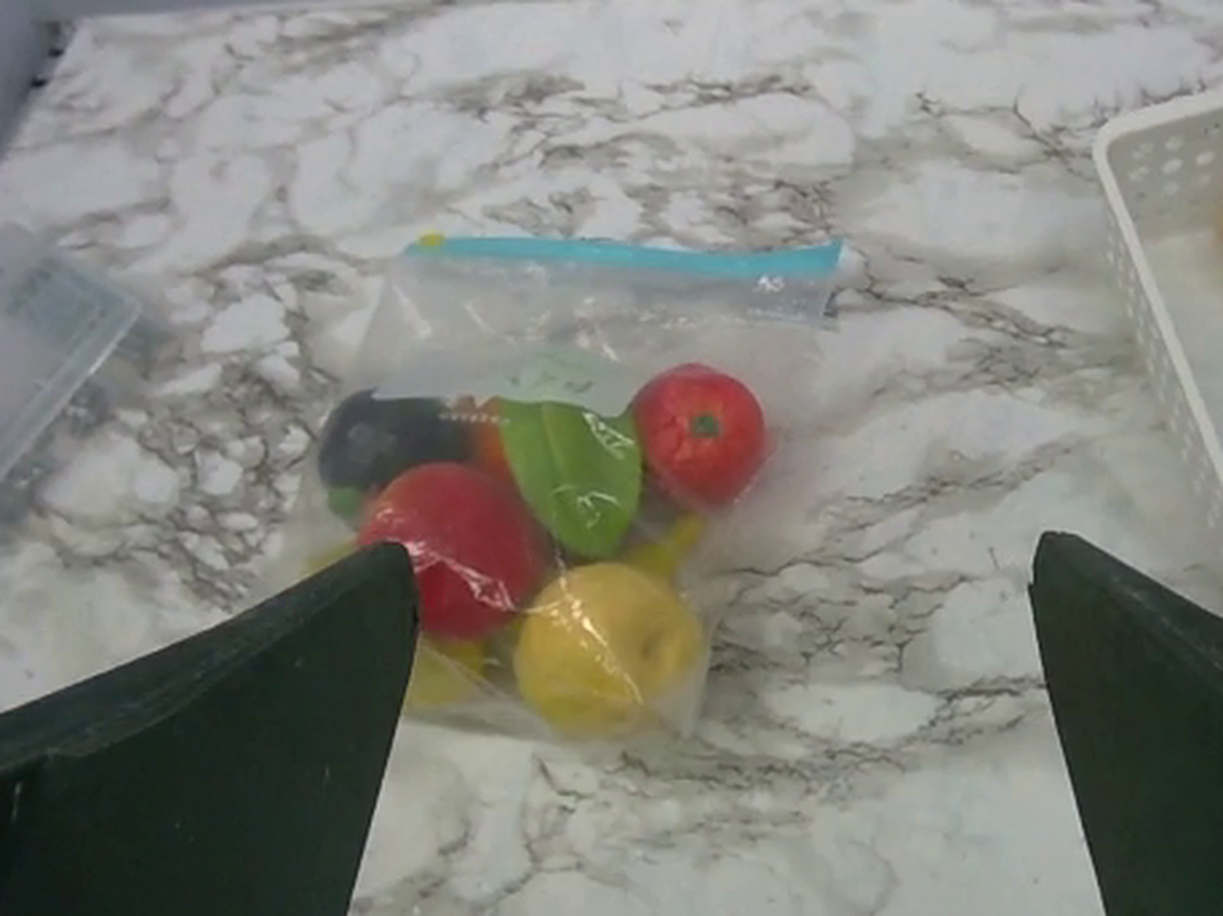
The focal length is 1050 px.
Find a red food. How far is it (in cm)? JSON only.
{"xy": [698, 415], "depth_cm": 44.7}
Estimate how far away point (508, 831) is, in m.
0.46
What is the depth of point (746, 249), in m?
0.56
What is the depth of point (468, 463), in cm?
43.7
